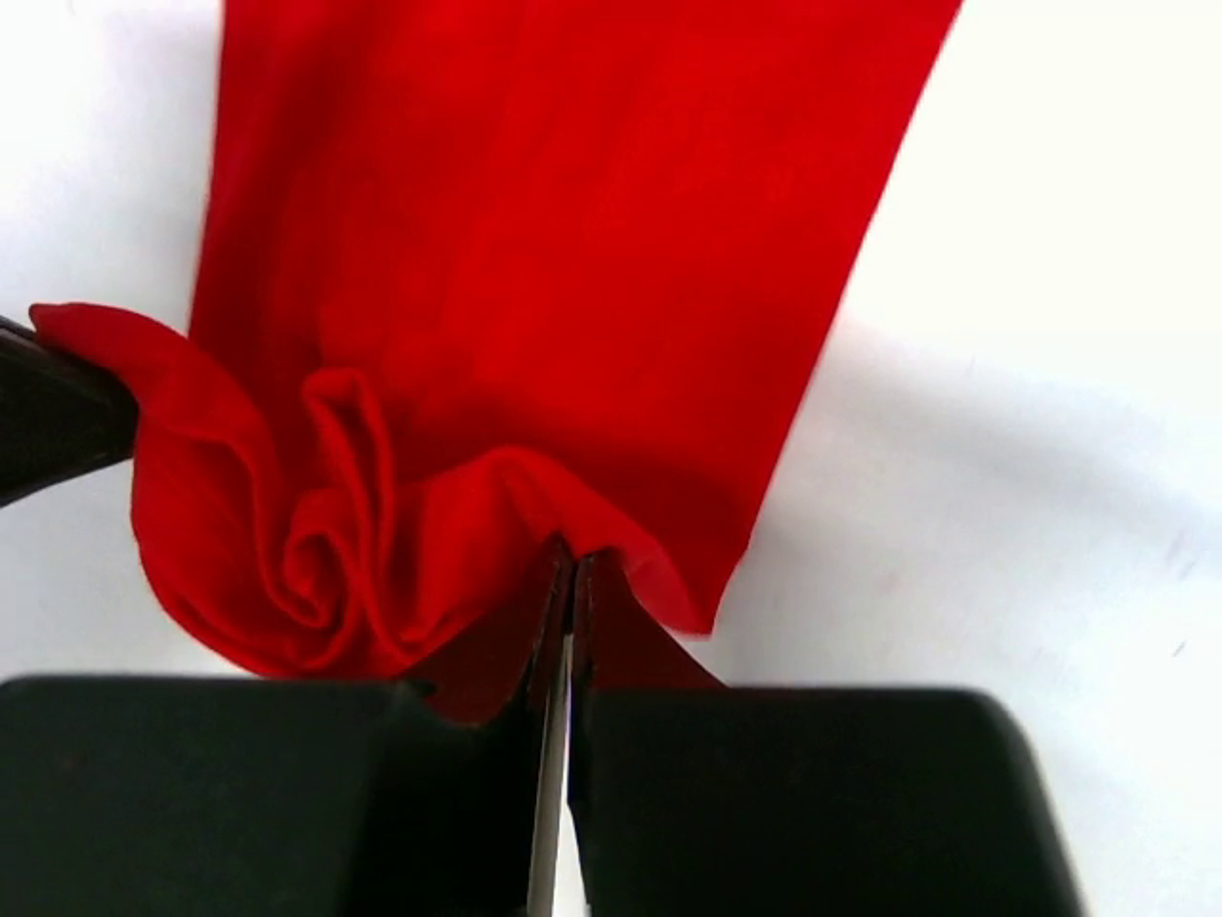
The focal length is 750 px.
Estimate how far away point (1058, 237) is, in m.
0.19
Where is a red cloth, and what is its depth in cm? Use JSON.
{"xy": [531, 243], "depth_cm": 22.5}
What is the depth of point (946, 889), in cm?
2.9
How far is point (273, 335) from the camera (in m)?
0.26
